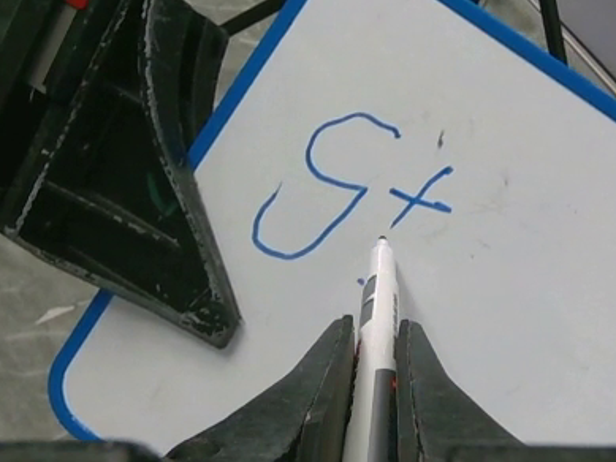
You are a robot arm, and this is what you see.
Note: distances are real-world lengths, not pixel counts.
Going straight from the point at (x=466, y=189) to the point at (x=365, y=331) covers 8 centimetres.
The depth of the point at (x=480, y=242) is 20 centimetres.
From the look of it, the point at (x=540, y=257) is 20 centimetres from the camera.
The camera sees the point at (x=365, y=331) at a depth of 15 centimetres.
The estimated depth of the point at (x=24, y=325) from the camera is 46 centimetres.
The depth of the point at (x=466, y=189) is 20 centimetres.
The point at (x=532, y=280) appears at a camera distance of 20 centimetres.
